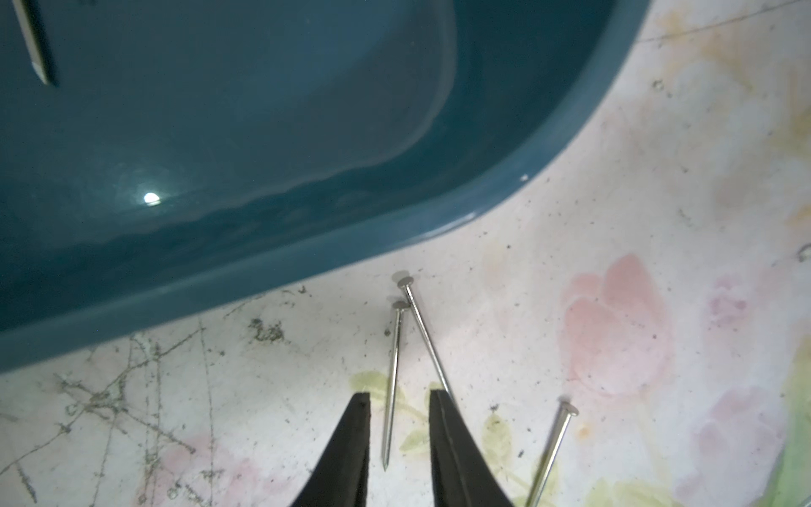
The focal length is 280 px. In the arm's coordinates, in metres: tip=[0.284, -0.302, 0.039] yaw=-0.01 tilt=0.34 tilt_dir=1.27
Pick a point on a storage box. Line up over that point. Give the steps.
Storage box: pixel (307, 250)
Going straight down, the gripper lands at: (395, 366)
Offset right in the picture: about -0.018 m
Offset up in the picture: about 0.057 m
Picture right, in the arm's axes = (cos(yaw), sin(yaw)) = (cos(-0.01), sin(-0.01)) = (1.000, -0.010)
Picture up, in the arm's axes = (-sin(yaw), cos(yaw)) = (0.010, 1.000)
Move = offset right * picture right + offset up * picture up = -0.018 * (1.000, -0.010) + 0.057 * (0.010, 1.000) = (-0.017, 0.057) m
Target = tip + move = (0.284, -0.302) + (-0.017, 0.057) = (0.267, -0.245) m
Length of the move = sqrt((-0.017)^2 + 0.057^2) = 0.059 m
Lined up to begin with (within 0.02 m)? 0.059 >= 0.02, so no
